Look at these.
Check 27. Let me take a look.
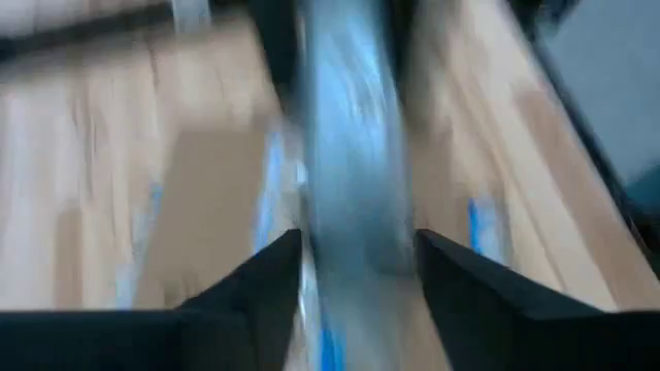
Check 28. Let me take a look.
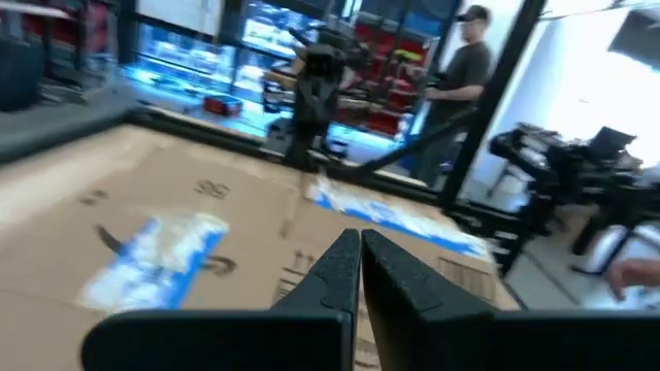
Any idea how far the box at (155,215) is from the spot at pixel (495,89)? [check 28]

~67.7 cm

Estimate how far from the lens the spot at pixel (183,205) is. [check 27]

~38.1 cm

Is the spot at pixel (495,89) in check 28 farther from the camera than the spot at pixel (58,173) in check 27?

yep

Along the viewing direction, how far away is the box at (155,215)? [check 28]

~43.1 cm

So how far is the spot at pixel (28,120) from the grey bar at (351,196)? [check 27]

~50.7 cm

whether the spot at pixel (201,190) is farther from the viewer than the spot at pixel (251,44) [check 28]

nope

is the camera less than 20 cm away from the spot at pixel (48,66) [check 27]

nope

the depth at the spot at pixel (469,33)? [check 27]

~44.0 cm

